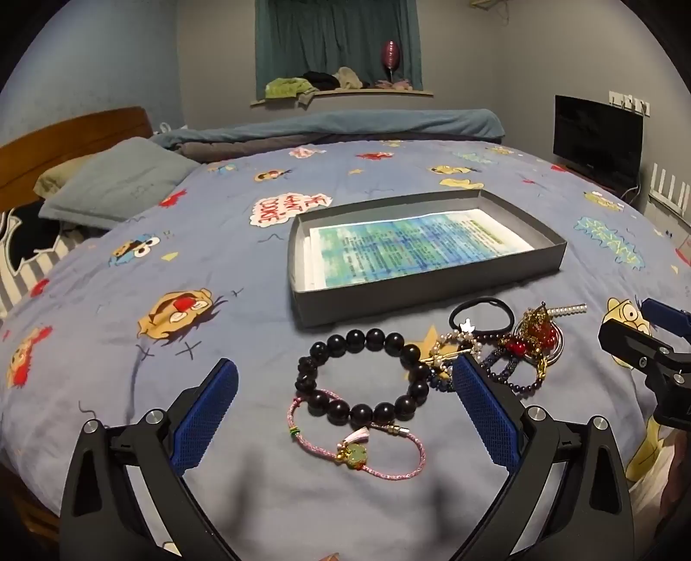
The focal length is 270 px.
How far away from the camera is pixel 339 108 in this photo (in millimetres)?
1965

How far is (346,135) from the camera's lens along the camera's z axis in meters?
1.106

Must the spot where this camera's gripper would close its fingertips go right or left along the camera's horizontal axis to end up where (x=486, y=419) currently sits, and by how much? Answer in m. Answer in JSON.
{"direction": "right", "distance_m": 0.049}

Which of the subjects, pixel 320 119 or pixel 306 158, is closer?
pixel 306 158

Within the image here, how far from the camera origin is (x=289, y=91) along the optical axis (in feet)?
5.772

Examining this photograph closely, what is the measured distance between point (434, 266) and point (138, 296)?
1.231ft

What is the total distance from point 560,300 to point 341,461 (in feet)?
0.801

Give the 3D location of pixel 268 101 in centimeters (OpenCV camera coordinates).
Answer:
(-66.7, -159.2, 183.2)

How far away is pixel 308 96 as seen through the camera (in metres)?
1.823

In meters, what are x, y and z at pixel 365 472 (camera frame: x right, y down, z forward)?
(0.012, 0.113, 0.131)

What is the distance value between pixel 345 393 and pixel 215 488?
113mm

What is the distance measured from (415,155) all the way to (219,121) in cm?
201.8

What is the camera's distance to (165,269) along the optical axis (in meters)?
0.326

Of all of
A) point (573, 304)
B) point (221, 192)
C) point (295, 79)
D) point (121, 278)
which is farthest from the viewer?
point (295, 79)

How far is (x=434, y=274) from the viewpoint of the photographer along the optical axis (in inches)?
8.16

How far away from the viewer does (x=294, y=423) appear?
6.15 inches

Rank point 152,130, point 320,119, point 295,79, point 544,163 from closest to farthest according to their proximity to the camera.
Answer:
point 544,163 < point 320,119 < point 152,130 < point 295,79

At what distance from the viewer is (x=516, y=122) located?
1620mm

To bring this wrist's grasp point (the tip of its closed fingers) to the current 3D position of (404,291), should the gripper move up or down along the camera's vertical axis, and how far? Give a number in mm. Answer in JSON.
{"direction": "up", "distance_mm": 29}

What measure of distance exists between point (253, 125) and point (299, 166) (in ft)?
2.011

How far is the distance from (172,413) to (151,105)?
221.4 centimetres

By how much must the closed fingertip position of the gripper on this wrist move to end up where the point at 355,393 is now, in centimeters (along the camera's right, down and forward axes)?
(0.7, 4.0, 4.2)

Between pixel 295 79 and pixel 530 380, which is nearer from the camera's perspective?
pixel 530 380

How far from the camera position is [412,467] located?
13.0 centimetres

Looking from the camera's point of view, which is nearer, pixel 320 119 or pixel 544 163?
pixel 544 163

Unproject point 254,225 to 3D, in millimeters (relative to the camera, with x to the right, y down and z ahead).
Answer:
(-151, -99, 414)

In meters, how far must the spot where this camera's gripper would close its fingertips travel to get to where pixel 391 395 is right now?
0.065
